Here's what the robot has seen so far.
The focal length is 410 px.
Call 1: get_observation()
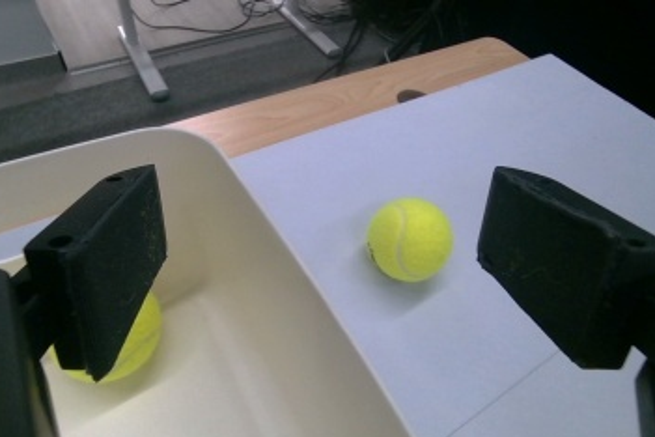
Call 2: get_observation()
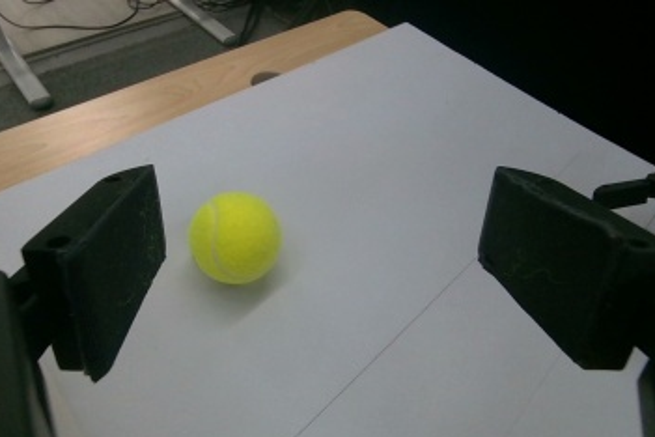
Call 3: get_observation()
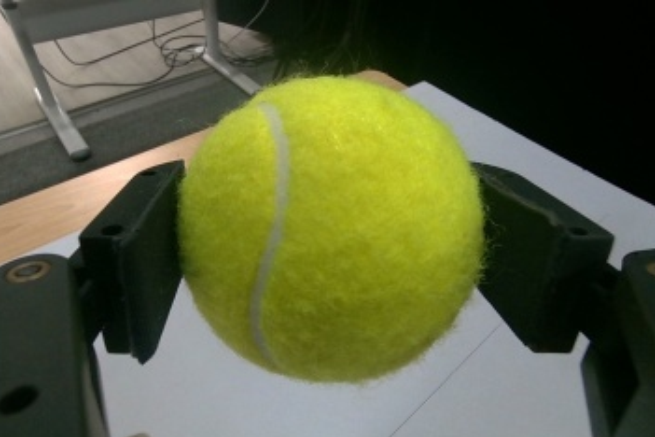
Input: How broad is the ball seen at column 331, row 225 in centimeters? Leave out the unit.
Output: 6.8
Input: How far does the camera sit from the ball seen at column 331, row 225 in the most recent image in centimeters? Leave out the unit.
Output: 7.5
